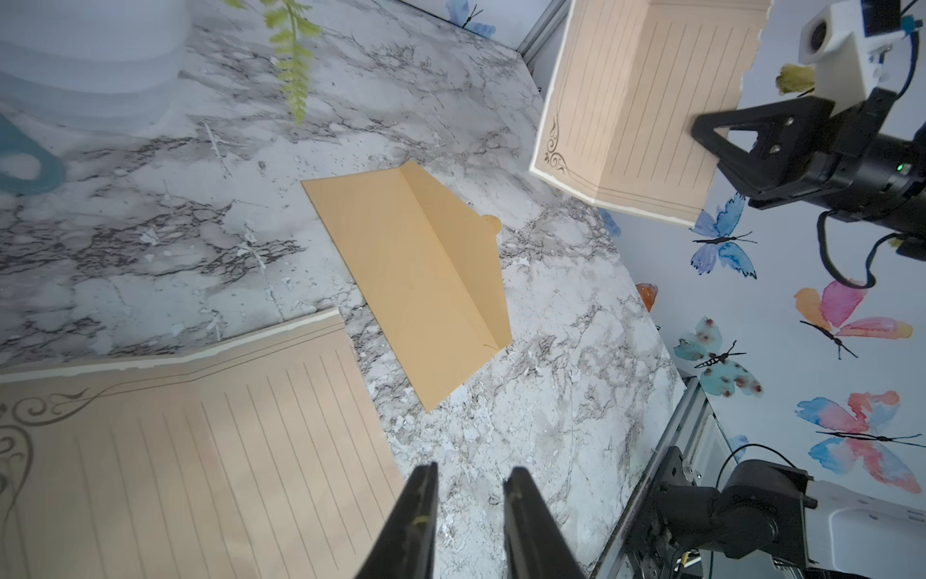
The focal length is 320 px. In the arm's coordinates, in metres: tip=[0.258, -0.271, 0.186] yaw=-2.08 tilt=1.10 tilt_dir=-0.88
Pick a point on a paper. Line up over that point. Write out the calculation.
Paper: at (416, 244)
Going straight down, the gripper lands at: (315, 485)
Offset right in the image ~ 0.054 m
Offset up in the image ~ 0.209 m
Image right, in the arm's axes = (cos(yaw), sin(yaw)) = (cos(-2.08), sin(-2.08)) = (-0.487, -0.873)
Image up, in the arm's axes = (-sin(yaw), cos(yaw)) = (0.873, -0.487)
Move = offset right * image right + offset up * image up = 0.054 * (-0.487, -0.873) + 0.209 * (0.873, -0.487) = (0.156, -0.149) m
Goal = tip + move = (0.258, -0.271) + (0.156, -0.149) = (0.414, -0.420) m
Distance to move = sqrt(0.156**2 + (-0.149)**2) = 0.216 m
Lined up before moving (within 0.02 m)? 0.216 >= 0.02, so no
